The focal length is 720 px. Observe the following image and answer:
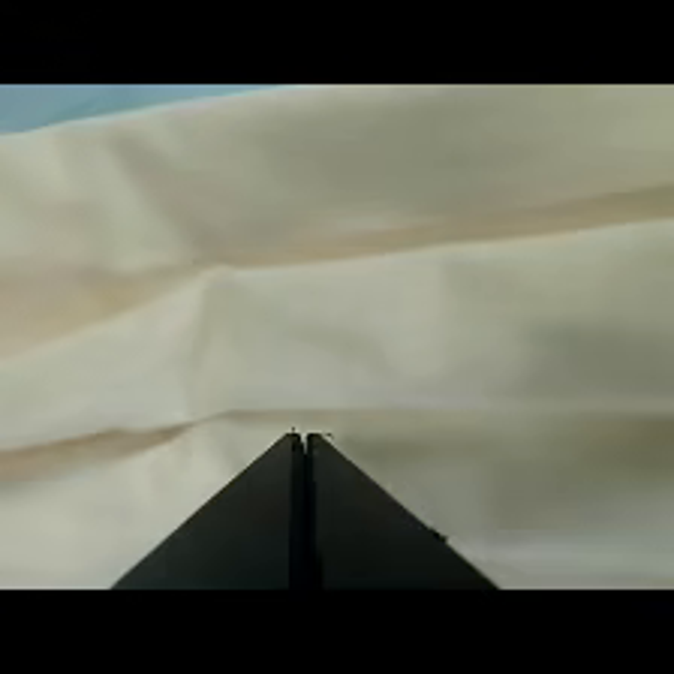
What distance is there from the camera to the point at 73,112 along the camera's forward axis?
0.222m

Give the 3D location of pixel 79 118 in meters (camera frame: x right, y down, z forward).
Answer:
(-0.072, -0.071, 0.222)

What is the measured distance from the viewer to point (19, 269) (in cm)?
22.0

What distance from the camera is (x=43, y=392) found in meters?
0.225

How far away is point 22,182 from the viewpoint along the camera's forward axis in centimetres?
21.7

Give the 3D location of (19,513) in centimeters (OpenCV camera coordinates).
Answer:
(-9.3, 5.2, 22.9)

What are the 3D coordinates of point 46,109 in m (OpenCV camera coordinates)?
(-0.081, -0.072, 0.218)

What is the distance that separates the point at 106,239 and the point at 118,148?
0.028 metres

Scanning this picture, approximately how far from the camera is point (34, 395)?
22.5 centimetres

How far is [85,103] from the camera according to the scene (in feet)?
0.732

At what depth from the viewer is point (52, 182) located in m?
0.220

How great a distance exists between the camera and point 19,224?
0.715ft

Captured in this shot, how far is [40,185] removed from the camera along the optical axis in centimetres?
21.9
